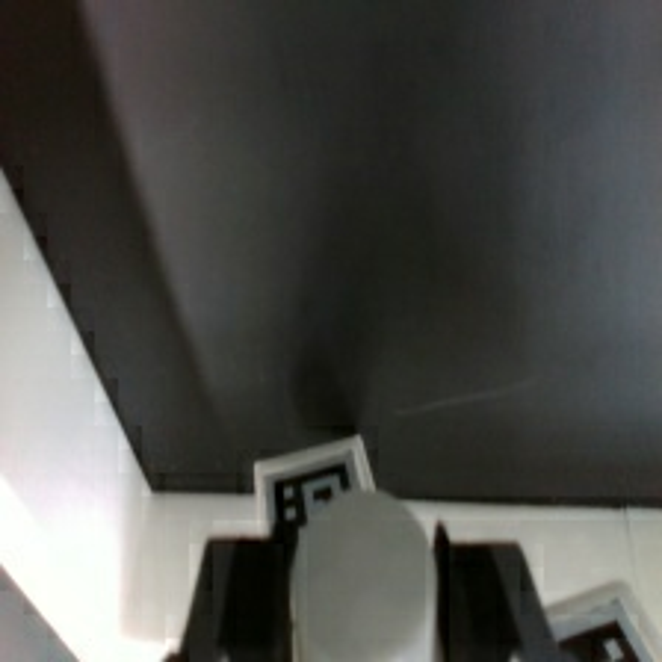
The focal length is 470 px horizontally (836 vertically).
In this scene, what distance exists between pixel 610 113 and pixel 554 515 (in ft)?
0.257

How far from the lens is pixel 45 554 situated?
0.124 m

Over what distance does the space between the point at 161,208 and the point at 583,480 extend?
121 mm

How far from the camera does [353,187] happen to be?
0.099 meters

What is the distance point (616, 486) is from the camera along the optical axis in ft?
0.438

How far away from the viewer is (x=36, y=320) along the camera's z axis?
0.119 m

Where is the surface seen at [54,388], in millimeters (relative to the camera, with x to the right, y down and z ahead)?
(-74, 9, 124)

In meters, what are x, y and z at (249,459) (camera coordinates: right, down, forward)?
(-0.028, 0.024, 0.150)

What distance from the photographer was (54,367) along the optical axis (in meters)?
0.124

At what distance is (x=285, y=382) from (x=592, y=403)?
0.080 meters

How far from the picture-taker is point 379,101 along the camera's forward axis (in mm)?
90

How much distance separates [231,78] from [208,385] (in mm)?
60

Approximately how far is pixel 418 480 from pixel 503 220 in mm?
61

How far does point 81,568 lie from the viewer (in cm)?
13.4

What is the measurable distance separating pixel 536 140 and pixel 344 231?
40mm

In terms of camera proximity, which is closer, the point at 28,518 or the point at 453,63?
the point at 453,63

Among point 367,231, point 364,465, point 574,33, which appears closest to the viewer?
point 574,33

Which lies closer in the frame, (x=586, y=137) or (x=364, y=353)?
(x=586, y=137)

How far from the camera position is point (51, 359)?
12.3 centimetres

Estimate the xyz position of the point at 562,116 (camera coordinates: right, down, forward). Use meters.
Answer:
(0.042, -0.022, 0.087)

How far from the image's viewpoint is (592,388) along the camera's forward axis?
0.117m

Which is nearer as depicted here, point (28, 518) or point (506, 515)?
point (28, 518)

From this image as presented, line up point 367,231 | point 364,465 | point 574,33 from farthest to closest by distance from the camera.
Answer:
point 364,465
point 367,231
point 574,33
